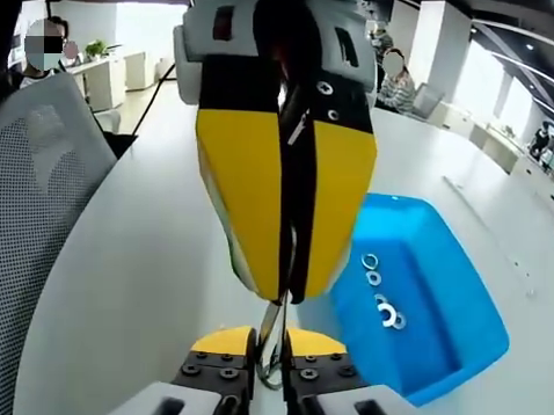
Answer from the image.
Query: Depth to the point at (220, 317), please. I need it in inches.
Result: 6
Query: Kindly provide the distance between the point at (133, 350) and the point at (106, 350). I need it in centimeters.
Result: 2
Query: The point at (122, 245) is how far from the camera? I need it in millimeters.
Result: 185
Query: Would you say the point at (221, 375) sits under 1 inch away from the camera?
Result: No
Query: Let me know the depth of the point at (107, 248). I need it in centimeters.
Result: 18
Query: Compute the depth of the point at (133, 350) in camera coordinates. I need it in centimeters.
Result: 12
